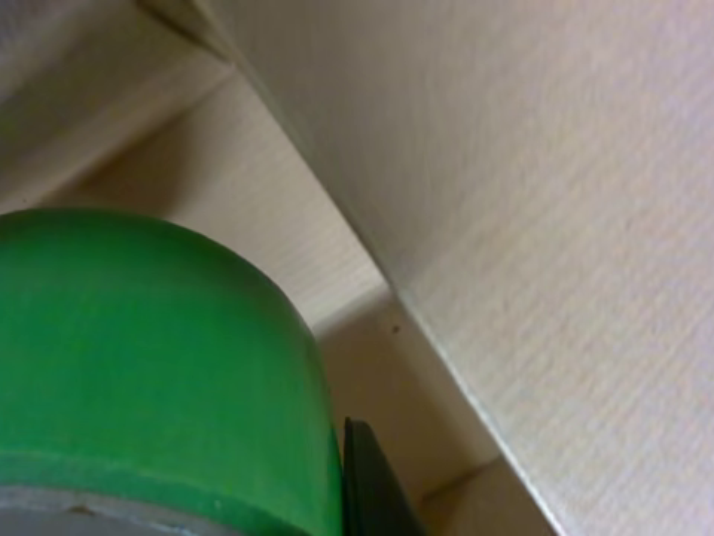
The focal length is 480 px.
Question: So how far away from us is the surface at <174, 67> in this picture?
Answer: 14.7 centimetres.

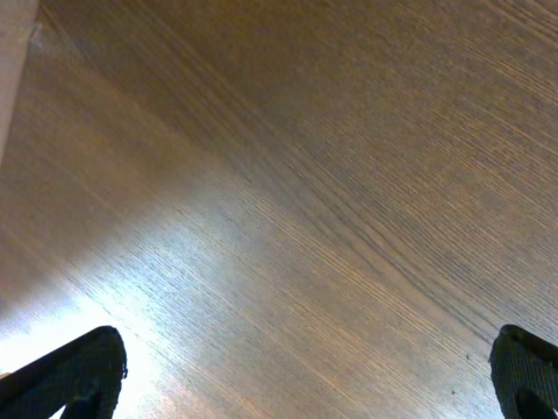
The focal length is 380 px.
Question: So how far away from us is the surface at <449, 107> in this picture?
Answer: 21.7 centimetres.

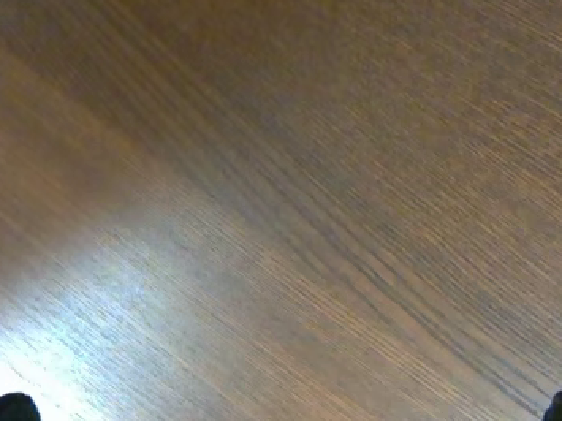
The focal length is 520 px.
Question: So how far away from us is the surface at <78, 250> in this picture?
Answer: 32.5 centimetres.

